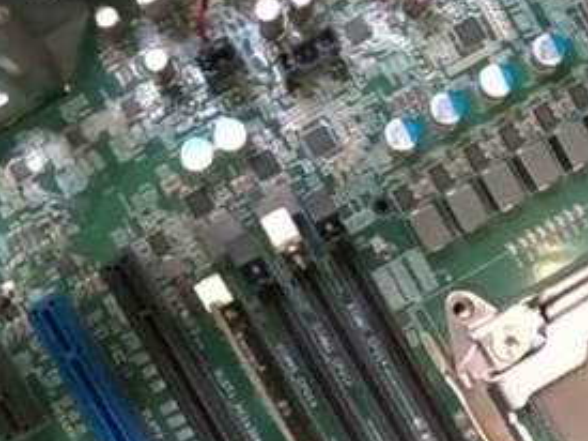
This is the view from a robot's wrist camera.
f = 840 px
So how far away from us is the spot at (439,279) in this picture (m)? Format: JSON Answer: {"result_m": 0.211}
What's the camera's distance to the spot at (336,407) (m)? Format: JSON Answer: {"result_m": 0.204}
From the camera's point of view, is the spot at (420,377) more than 0.098 meters away? Format: JSON Answer: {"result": true}
the camera and the spot at (249,240) less than 0.4 meters apart? Format: JSON Answer: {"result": true}
Could you tell me how far apart the spot at (116,367) and the spot at (358,420) really are (m)? Format: JSON Answer: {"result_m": 0.062}
what depth is the spot at (358,420) at
Give it in m. Format: JSON Answer: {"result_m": 0.207}
